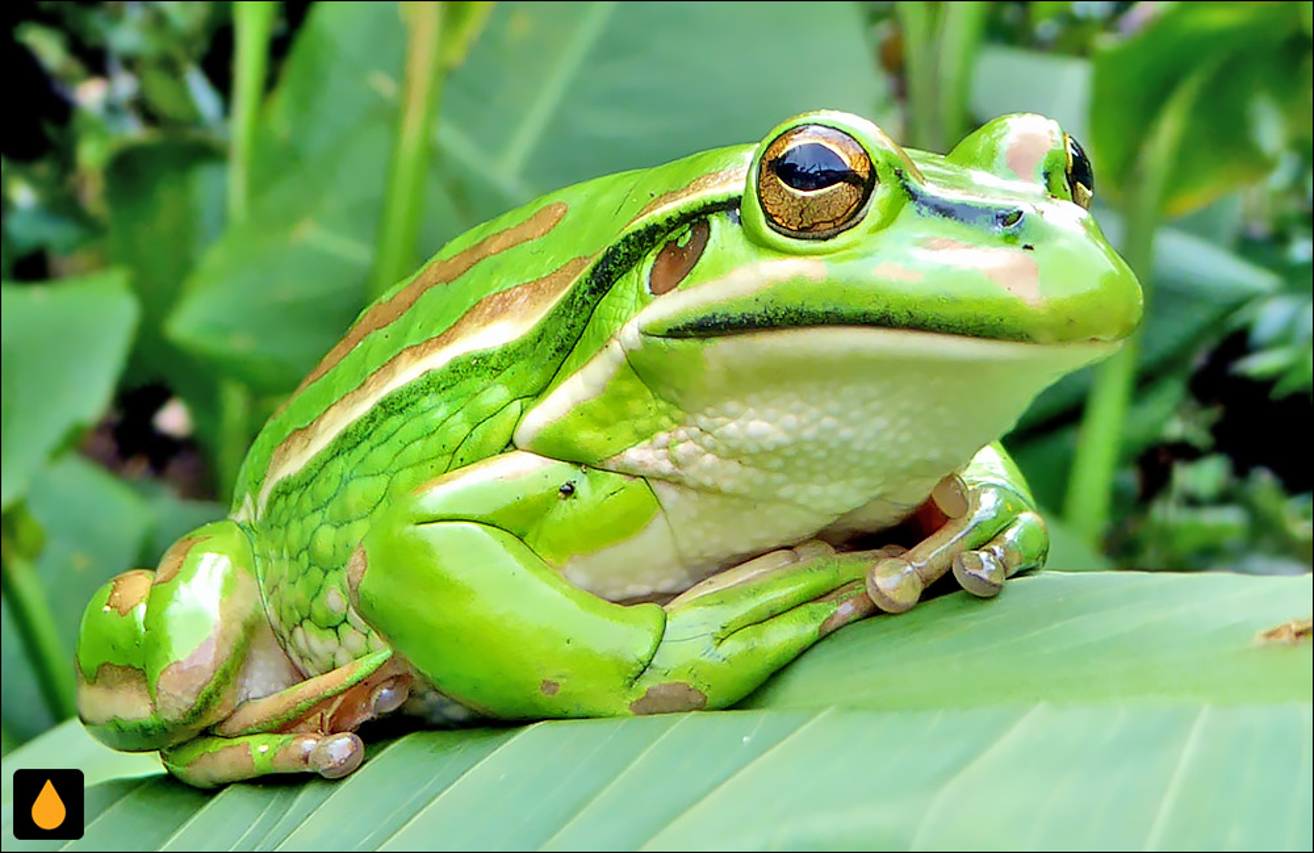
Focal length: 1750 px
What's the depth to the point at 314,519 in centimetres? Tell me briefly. The depth of the point at 314,519 is 12.4 cm.
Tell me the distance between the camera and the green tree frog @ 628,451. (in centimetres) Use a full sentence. From where the picture was taken, the green tree frog @ 628,451 is about 11.1 cm away.
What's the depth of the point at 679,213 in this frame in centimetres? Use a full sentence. Looking through the camera, the point at 679,213 is about 10.6 cm away.
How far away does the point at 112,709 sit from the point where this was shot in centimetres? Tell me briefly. The point at 112,709 is at a depth of 12.3 cm.
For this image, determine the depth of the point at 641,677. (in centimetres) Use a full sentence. From the viewpoint of this photo, the point at 641,677 is 10.4 cm away.
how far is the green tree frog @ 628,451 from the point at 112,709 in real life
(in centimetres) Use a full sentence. Measured in 3D, the distance from the point at 112,709 to the green tree frog @ 628,451 is 4.2 cm.
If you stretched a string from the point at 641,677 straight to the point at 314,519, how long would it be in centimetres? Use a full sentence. A string stretched from the point at 641,677 to the point at 314,519 would measure 3.2 cm.
